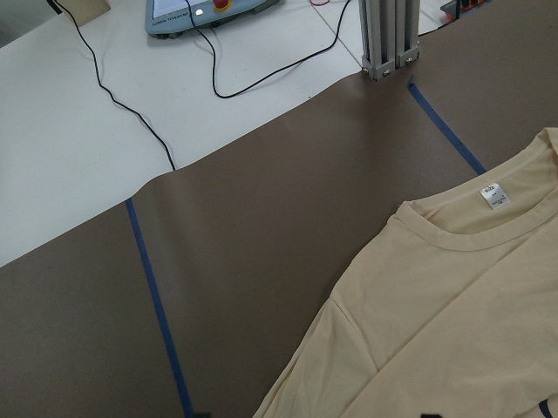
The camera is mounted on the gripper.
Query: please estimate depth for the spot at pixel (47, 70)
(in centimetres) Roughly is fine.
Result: 89 cm
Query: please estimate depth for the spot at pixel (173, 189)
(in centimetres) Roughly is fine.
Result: 54 cm
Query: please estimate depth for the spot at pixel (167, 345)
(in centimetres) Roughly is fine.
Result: 46 cm
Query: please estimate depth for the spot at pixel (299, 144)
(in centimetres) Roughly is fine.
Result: 52 cm
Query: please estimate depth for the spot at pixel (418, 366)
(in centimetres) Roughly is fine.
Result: 38 cm
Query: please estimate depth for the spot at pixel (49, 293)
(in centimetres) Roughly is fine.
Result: 53 cm
